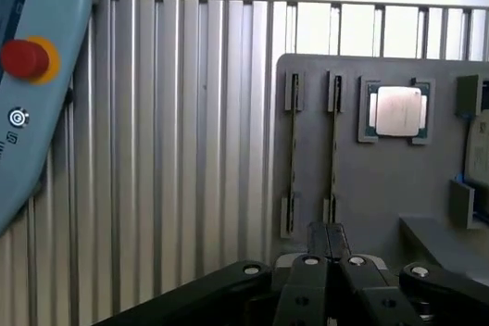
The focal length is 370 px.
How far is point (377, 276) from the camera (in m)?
0.10
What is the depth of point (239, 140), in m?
0.34
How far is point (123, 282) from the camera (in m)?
0.34
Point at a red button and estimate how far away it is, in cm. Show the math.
Position in the image: (24, 58)
Edges: (24, 40), (24, 78)
Size in pixels = 78 - 40 = 38 px
Actual size ~ 2.8 cm
Distance from the camera = focal length * actual size / size in pixels = 370 * 2.8 / 38 = 27.3 cm
